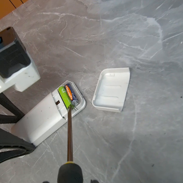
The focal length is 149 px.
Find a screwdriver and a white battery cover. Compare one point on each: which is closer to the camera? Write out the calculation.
Screwdriver: pixel (70, 136), depth: about 14.0 cm
White battery cover: pixel (112, 89), depth: about 19.6 cm
Comparison: 14.0 < 19.6
Closer to the camera: screwdriver
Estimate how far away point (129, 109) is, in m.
0.176
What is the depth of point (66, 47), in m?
0.290
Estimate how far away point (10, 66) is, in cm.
13.5
